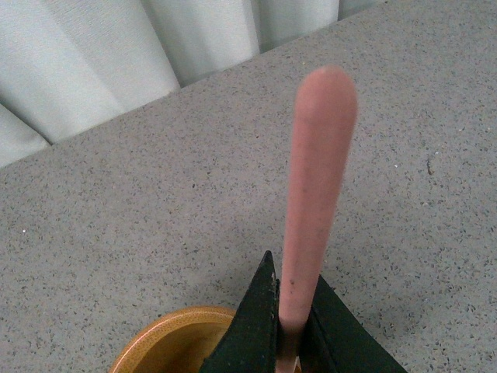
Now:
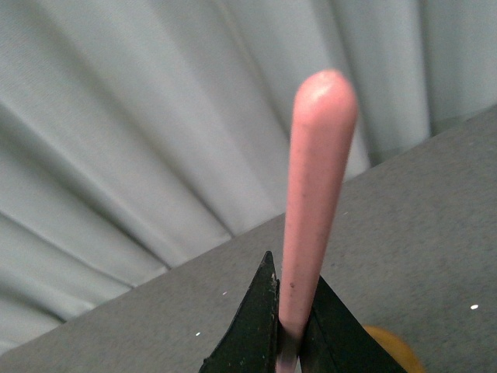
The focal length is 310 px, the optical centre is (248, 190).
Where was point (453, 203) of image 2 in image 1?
[360, 104]
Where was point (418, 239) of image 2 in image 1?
hidden
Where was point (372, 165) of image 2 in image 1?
[262, 54]
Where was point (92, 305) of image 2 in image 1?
out of view
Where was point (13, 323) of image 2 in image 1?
out of view
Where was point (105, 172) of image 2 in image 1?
out of view
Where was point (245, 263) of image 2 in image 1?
[62, 183]
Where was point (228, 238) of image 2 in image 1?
[42, 145]
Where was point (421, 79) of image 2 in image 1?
out of view
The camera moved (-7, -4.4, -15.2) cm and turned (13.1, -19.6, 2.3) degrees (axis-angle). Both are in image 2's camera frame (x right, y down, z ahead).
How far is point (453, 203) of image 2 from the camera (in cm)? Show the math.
Match in image 1: (360, 104)
Lens distortion: small
With the camera's turn undone = (360, 104) rotated by (-13.1, 19.6, -2.3) degrees = (492, 160)
Disparity in y = 160 - 203 = -43 px
Pixels from centre = 160 - 190 = -30 px
Depth = (focal length * move down - pixels from centre * move ahead) / disparity = (310 * (-4.4) - (-30) * (-15.2)) / (-43) = (-1364 - 456) / (-43) = -1820 / (-43) = 42.3 cm
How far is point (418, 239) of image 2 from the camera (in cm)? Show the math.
Match in image 1: hidden, so can't triangulate
Depth ~ 41.2 cm
